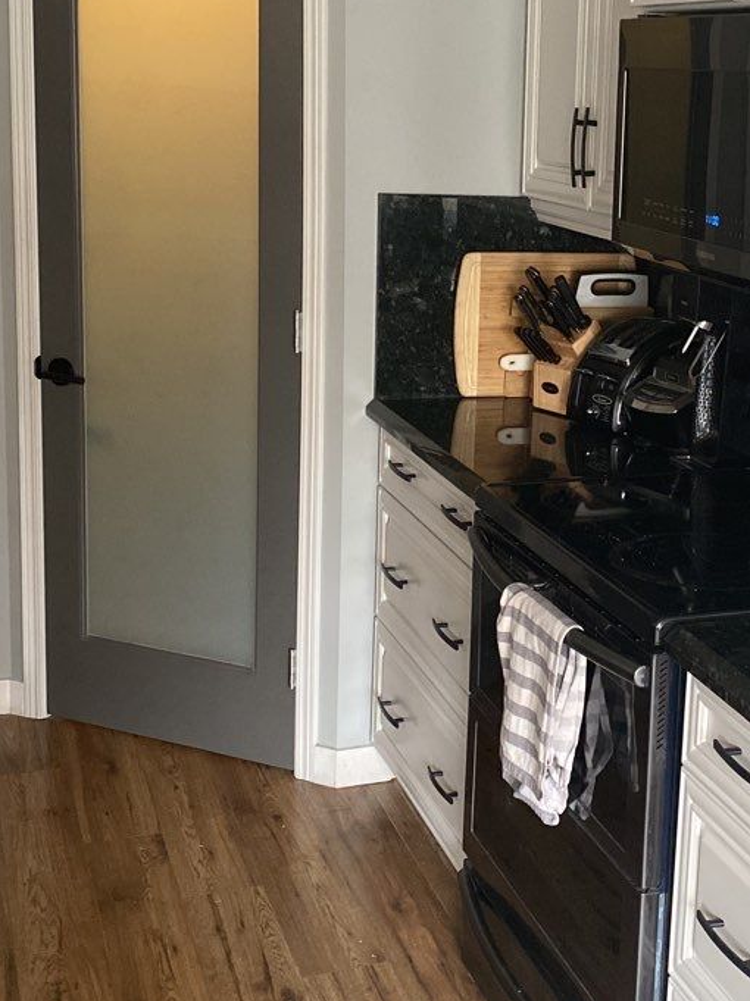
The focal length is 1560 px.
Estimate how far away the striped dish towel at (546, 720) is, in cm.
240.0
